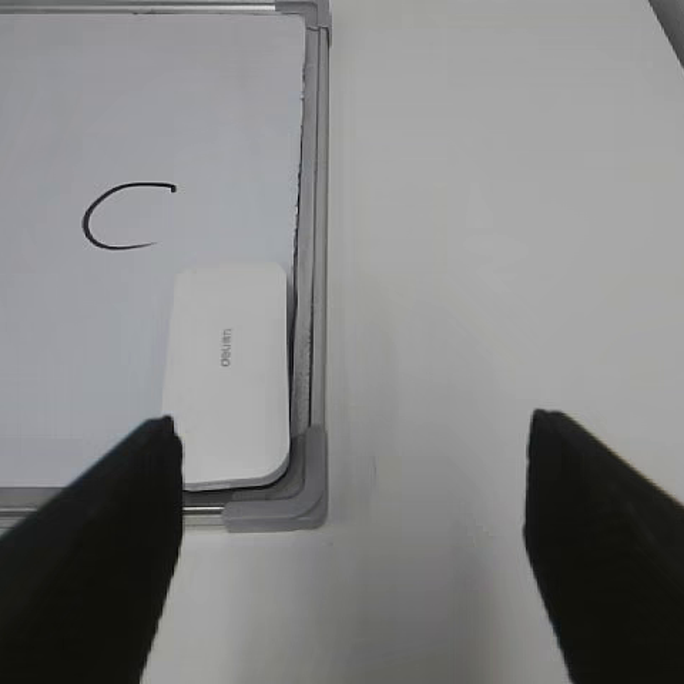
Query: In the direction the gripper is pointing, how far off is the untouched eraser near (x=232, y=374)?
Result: 211 millimetres
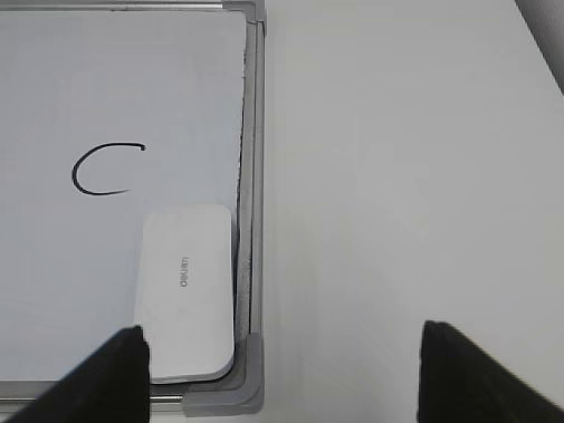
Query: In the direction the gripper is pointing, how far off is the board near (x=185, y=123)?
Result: 384 millimetres
